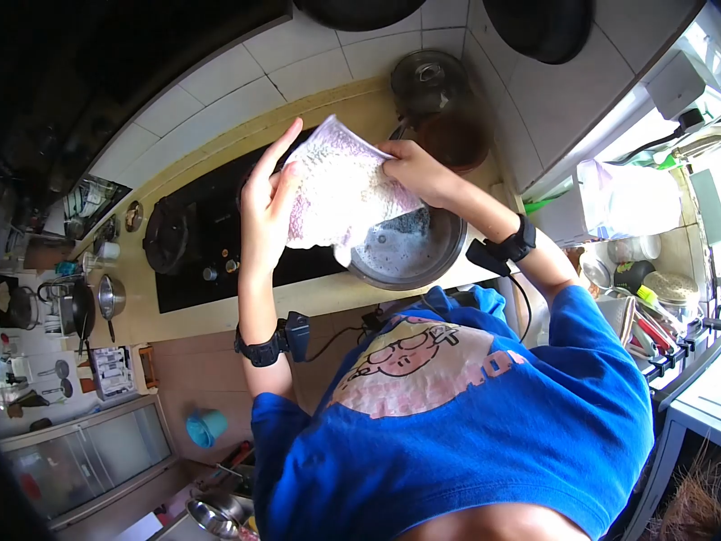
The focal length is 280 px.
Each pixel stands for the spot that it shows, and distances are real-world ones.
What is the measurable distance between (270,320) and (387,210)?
8.41 inches

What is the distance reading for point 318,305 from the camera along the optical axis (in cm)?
67.9

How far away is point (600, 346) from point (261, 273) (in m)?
0.347

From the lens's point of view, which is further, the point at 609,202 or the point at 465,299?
the point at 465,299

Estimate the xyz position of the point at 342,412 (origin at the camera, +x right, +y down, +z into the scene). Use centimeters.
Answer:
(-1.9, 13.9, 24.8)

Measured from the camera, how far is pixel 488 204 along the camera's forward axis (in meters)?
0.298

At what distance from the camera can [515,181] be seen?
54.2 centimetres

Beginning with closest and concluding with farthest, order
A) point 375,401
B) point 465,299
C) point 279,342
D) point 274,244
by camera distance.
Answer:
point 375,401 < point 274,244 < point 279,342 < point 465,299

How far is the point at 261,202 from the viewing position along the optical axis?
10.01 inches

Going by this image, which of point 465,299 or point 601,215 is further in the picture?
point 465,299

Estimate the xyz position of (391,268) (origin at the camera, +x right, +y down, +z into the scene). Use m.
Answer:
(0.069, -0.005, 0.618)

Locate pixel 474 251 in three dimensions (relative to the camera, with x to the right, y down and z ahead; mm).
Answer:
(158, -26, 363)

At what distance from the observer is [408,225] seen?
606mm

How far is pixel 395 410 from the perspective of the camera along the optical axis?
0.230 meters

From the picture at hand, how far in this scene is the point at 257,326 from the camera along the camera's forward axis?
29.9 cm

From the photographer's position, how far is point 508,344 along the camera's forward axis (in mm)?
244

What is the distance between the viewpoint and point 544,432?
0.145 meters

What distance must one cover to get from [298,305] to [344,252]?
1.143 feet

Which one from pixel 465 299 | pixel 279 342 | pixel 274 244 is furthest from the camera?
pixel 465 299

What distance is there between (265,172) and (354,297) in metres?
0.454

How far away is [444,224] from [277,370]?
457 millimetres

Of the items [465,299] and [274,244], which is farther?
[465,299]

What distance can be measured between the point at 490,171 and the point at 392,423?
621 mm
